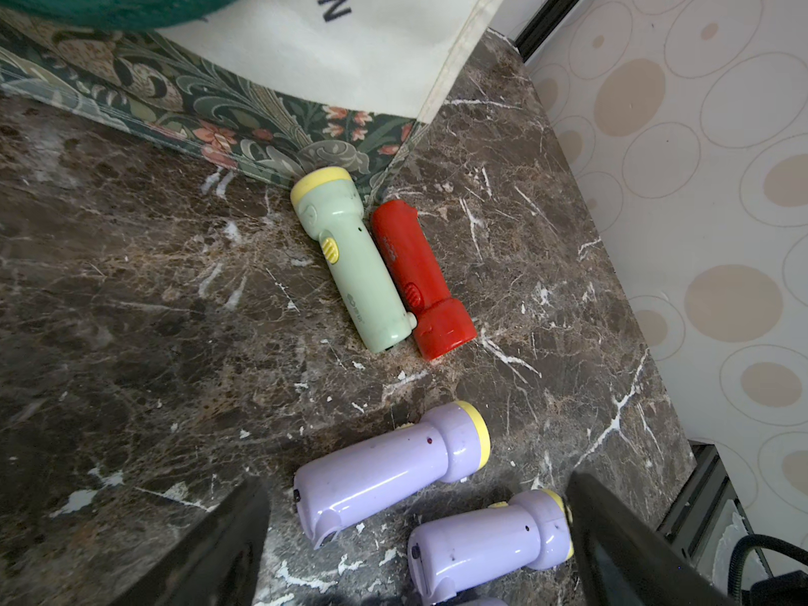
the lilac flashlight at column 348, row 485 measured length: 12.1 cm
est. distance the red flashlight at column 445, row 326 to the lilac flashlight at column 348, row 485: 11.4 cm
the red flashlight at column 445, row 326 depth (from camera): 24.5 cm
